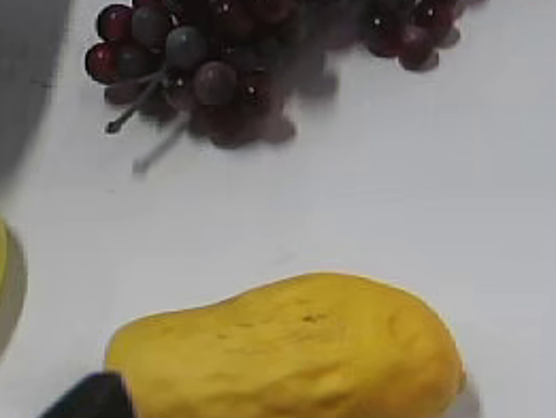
Work out which of pixel (267, 103) and the mango at (288, 372) is closer to the camera.
The mango at (288, 372)
Give me the range from the camera to pixel (222, 306). A rough figure will do.
Around 35 cm
Give the depth of pixel (126, 79) relative to the camera. A rough figure will do.
Around 46 cm
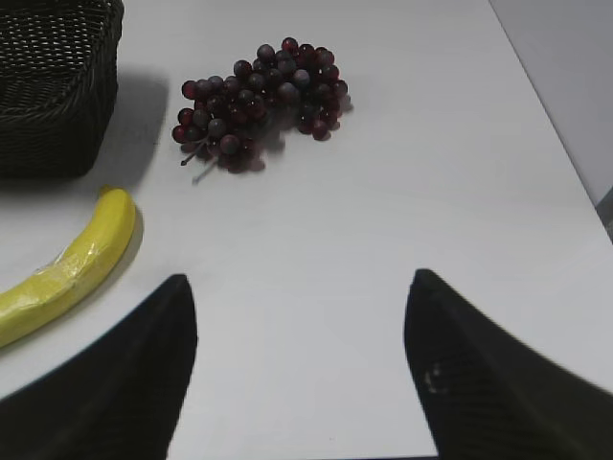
Work out which of pixel (414, 293) and pixel (546, 316) is closer to the camera.
Pixel (414, 293)
Give me the range from the camera to pixel (128, 375). A rough figure will do.
Around 8 cm
Give the depth of pixel (135, 180) relative to the camera. A rough figure will do.
Around 44 cm
